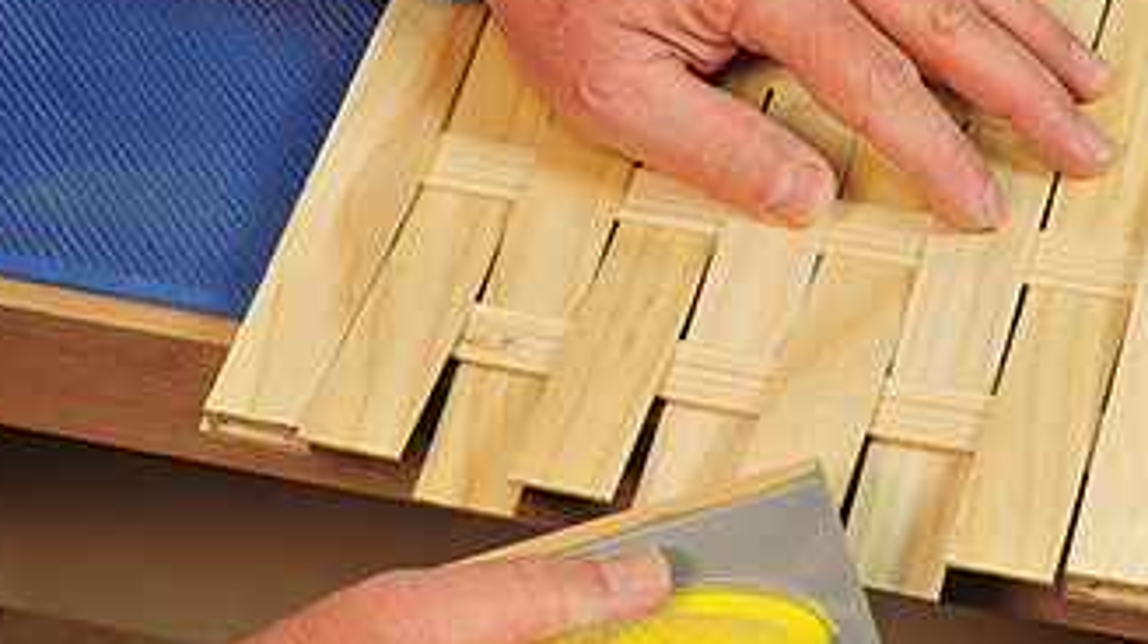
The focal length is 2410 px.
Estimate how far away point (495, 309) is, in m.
0.670
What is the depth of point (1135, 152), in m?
0.668
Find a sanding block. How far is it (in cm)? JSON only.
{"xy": [775, 561], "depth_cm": 59.8}
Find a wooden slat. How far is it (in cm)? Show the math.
Location: (946, 362)
Edges: (880, 586), (1016, 138)
Size in the image = sqrt((1016 - 880)**2 + (586 - 138)**2) = 468 px
Physical size ~ 12.5 cm
Distance = focal length * physical size / size in the image = 2410 * 12.5 / 468 = 64.4 cm
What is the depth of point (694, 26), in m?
0.683
